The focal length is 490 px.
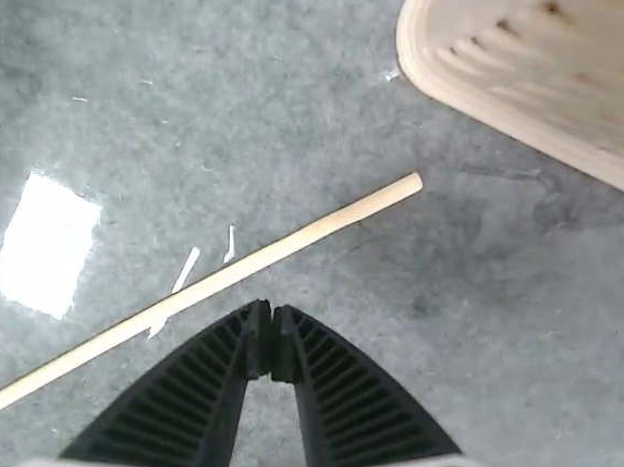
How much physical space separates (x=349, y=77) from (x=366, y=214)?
0.141ft

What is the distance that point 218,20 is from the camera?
0.148 meters

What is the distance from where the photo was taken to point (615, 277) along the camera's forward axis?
0.164 m

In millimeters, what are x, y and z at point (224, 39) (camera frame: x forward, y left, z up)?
(149, 26, 58)

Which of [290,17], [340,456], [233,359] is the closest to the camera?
[340,456]

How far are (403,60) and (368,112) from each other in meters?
0.018

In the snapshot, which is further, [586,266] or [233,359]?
[586,266]

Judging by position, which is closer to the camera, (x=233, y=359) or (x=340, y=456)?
(x=340, y=456)

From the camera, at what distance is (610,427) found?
175 millimetres

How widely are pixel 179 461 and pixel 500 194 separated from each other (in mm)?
124

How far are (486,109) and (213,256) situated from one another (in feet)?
0.323

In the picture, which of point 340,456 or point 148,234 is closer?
point 340,456

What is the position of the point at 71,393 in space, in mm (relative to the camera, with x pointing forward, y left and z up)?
(171, 84, -56)

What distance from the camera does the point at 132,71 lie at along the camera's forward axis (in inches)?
5.92

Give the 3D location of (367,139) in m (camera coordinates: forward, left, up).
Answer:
(0.155, -0.018, 0.030)

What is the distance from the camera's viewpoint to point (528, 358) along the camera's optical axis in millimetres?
170

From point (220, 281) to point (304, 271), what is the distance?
2.8 centimetres

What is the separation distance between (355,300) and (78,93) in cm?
10.9

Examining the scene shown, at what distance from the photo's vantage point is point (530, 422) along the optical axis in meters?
0.174

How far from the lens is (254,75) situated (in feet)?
0.495

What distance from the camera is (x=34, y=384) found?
0.171 meters

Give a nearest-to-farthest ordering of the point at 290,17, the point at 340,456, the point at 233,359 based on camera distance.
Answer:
1. the point at 340,456
2. the point at 233,359
3. the point at 290,17

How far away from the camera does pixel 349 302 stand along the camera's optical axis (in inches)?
6.53
